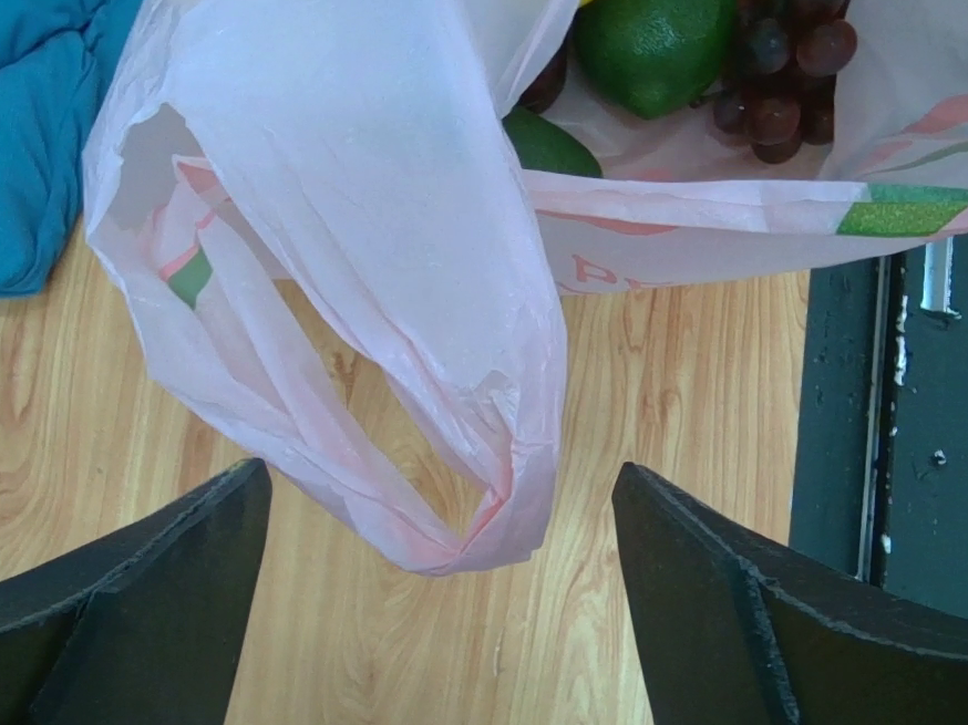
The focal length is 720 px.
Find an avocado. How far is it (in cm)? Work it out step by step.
Location: (654, 35)
Edges: (575, 54), (726, 54)
Size in the image = 726 − 575 = 151 px
Actual size ≈ 6.2 cm
Depth = focal length × actual size ÷ size in the image = 720 × 6.2 ÷ 151 = 29.6 cm
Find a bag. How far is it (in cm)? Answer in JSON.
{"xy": [353, 190], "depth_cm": 13.5}
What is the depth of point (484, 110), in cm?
13.3
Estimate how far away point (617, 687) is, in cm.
30.6
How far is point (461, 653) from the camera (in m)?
0.312
